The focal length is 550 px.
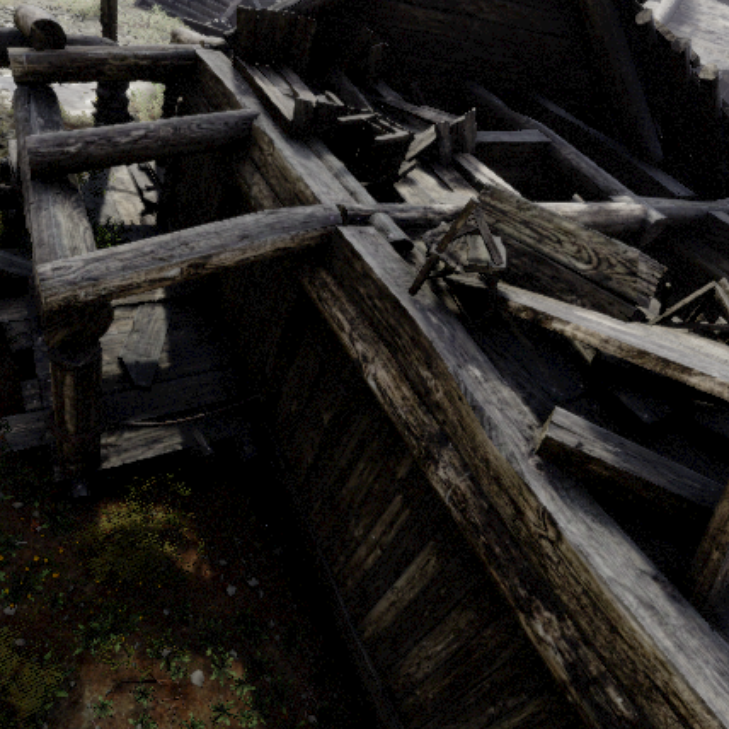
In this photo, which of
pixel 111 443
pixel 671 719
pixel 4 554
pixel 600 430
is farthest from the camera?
pixel 111 443

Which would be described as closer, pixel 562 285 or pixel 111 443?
pixel 562 285

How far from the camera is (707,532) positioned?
2963 mm

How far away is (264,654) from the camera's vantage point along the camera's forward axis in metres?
5.36

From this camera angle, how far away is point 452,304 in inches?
181

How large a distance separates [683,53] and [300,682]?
354 inches

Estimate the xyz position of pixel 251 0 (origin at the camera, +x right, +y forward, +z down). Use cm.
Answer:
(-403, 1888, -1287)

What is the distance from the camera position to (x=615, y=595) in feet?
9.62

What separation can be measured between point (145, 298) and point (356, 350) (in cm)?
465

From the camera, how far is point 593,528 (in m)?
3.22

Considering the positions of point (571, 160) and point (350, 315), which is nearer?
point (350, 315)

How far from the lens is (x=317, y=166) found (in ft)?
18.3

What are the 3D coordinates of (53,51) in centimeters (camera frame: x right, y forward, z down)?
(-391, 665, -393)

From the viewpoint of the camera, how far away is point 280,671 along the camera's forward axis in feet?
17.4

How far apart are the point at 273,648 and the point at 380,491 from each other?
2.12 metres

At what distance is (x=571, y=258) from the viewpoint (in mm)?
4749

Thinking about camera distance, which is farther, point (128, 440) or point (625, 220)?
point (625, 220)

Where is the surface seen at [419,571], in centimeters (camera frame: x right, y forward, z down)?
(43, 441, 165)

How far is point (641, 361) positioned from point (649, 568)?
115cm

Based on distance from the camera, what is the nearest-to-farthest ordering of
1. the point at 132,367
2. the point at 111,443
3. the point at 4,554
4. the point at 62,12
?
the point at 4,554 → the point at 111,443 → the point at 132,367 → the point at 62,12

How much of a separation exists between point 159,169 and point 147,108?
3763 mm

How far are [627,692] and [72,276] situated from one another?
4.46 meters

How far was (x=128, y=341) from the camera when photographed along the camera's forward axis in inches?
282
